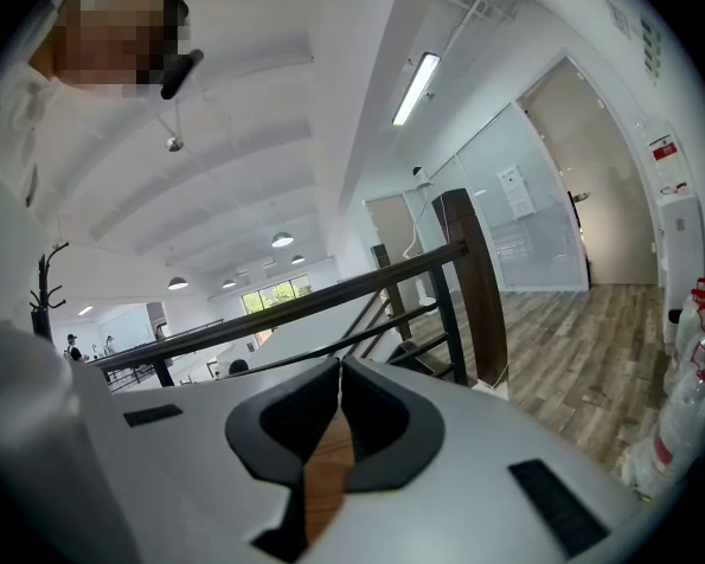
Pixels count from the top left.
Which one's further back, point (409,294) or point (190,257)? Format: JSON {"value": "point (190,257)"}
What's the depth of point (190,271) in this frame, in m? No need to be exact. Format: JSON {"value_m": 5.1}
Say which is nearer to the lens: point (244,217) or point (472,196). Format: JSON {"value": "point (472,196)"}
Of point (252,277) and point (229,206), which has the smaller depth? Format: JSON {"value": "point (229,206)"}
